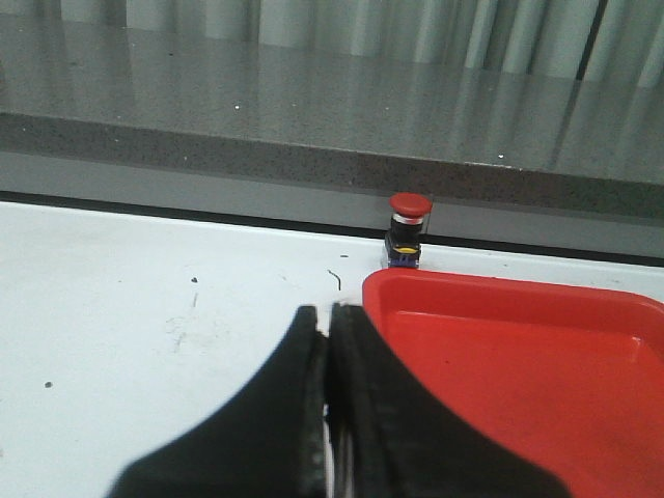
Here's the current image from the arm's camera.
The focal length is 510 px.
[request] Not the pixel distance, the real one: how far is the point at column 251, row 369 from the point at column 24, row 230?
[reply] 11.7 inches
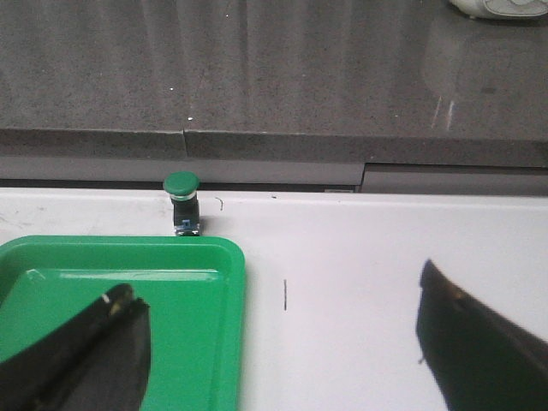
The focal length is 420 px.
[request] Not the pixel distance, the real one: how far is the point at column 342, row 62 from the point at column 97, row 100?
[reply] 14.3 inches
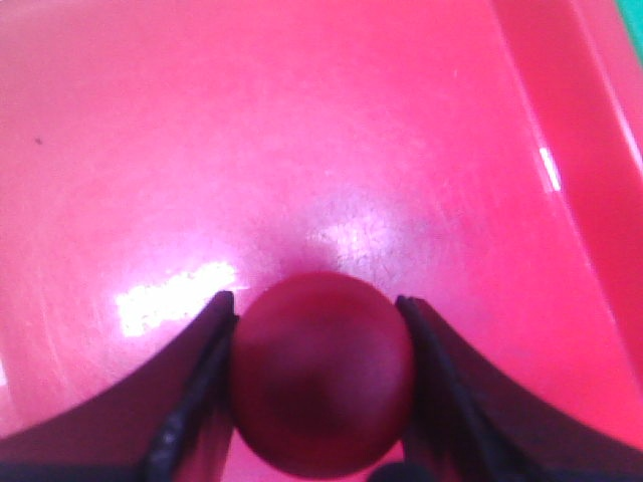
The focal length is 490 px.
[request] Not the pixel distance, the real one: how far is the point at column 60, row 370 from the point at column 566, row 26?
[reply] 8.3 inches
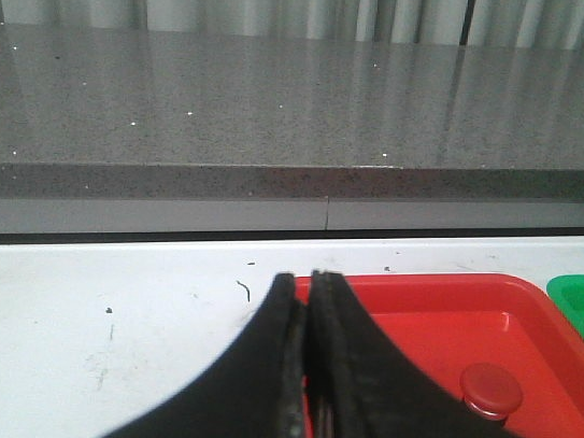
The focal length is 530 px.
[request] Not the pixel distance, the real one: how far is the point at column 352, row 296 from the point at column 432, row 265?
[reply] 20.0 inches
